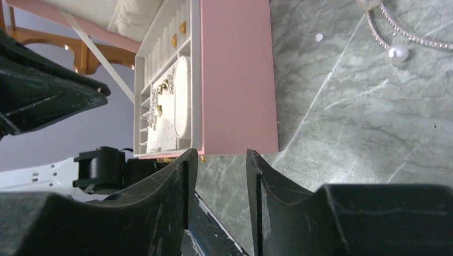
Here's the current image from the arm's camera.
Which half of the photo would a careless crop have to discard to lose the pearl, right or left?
Right
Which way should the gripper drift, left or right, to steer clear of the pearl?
Left
